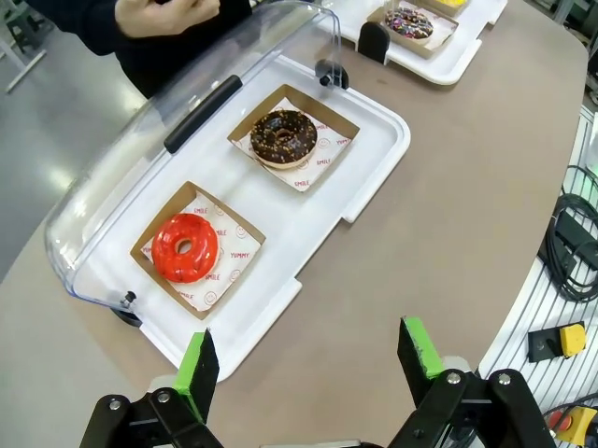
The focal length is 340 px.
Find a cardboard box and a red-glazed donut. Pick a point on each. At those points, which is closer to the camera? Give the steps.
Cardboard box: at (190, 190), depth ~ 45.2 cm
Red-glazed donut: at (190, 266), depth ~ 40.3 cm
Compare the depths: 40.3 < 45.2
Answer: red-glazed donut
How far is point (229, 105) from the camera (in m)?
0.504
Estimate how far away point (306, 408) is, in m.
0.377
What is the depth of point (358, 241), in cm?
43.9
